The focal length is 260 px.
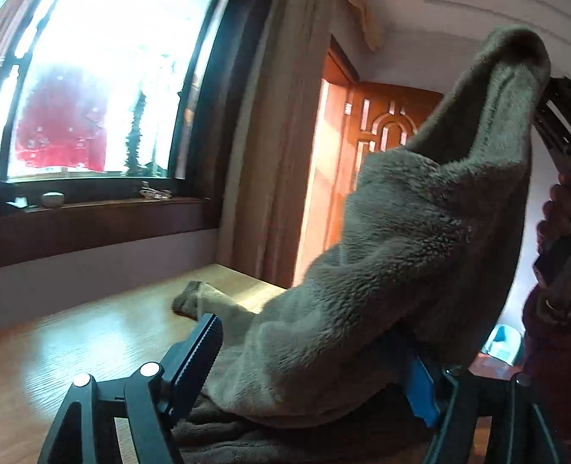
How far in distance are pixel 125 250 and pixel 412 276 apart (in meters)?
0.74

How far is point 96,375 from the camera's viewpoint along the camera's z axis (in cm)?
24.4

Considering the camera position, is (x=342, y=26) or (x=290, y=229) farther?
(x=342, y=26)

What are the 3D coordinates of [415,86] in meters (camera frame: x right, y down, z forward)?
(0.996, -1.150, 1.610)

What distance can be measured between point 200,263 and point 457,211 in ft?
3.00

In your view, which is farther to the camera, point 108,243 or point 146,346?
point 108,243

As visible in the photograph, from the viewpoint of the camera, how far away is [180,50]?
725 millimetres

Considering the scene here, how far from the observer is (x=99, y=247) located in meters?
0.55

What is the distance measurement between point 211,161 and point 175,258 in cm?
36.9

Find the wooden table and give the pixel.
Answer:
[67, 350]

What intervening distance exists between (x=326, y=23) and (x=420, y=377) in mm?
1375

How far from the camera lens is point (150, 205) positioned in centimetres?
68.7

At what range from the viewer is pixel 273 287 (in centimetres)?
64.0

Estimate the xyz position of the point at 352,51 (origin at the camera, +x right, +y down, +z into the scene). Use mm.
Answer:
(506, -1453, 1653)

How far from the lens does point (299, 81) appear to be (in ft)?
2.92

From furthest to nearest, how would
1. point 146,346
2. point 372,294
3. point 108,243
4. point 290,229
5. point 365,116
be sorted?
point 365,116, point 290,229, point 108,243, point 146,346, point 372,294

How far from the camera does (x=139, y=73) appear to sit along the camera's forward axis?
2.076 feet

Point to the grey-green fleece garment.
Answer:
[382, 254]

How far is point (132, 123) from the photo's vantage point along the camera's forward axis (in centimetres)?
68.9
